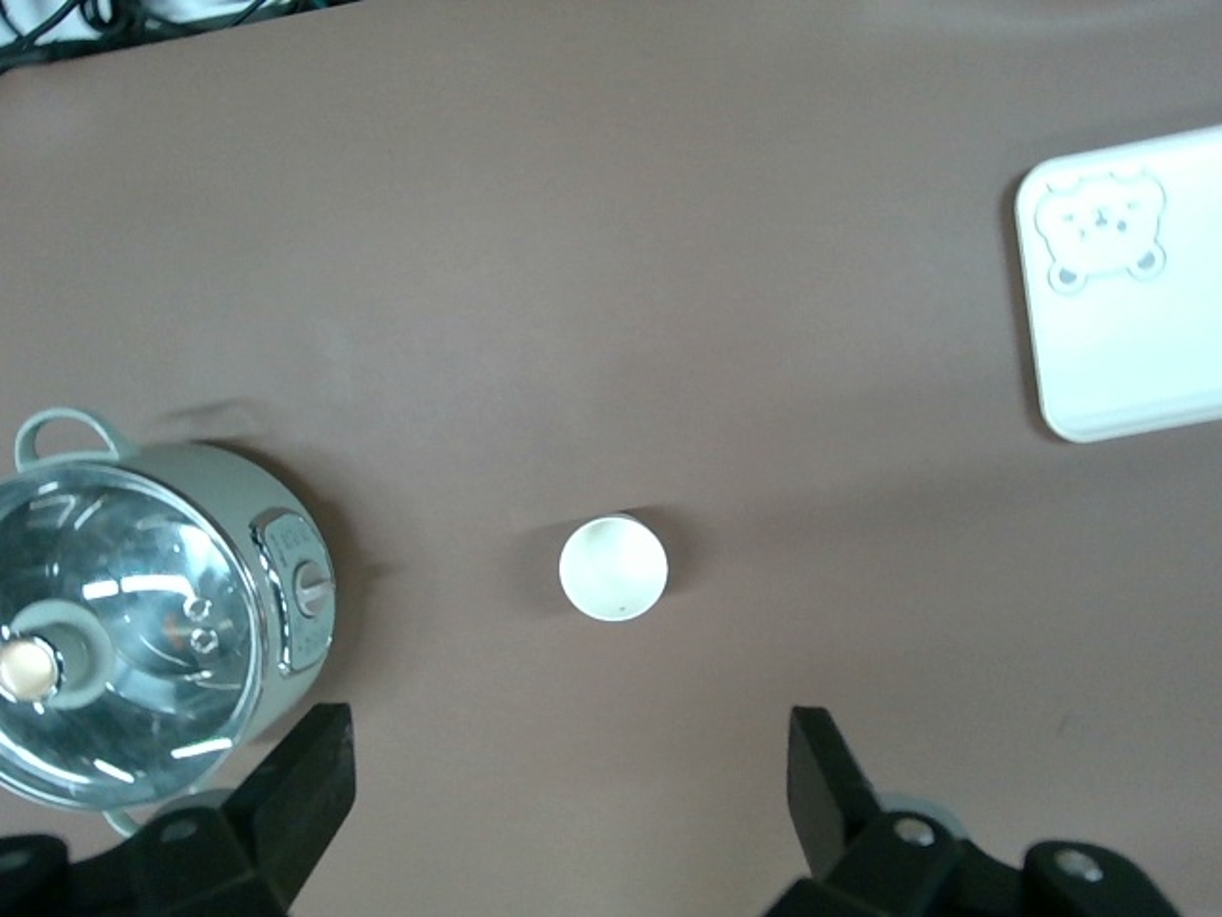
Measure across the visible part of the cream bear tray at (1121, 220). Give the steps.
Real size ≈ 22.5 cm
Edge pixels: (1114, 147), (1153, 429)
Apparent size = √((1153 − 1114)² + (429 − 147)²) = 285 px
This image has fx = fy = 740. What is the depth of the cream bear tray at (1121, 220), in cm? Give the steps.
Depth = focal length × real size ÷ apparent size = 740 × 22.5 ÷ 285 = 58.4 cm
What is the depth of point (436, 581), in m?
0.62
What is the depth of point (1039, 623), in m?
0.61
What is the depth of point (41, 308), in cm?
61.1
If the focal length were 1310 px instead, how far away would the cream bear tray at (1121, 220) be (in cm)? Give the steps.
Depth = focal length × real size ÷ apparent size = 1310 × 22.5 ÷ 285 = 103.4 cm
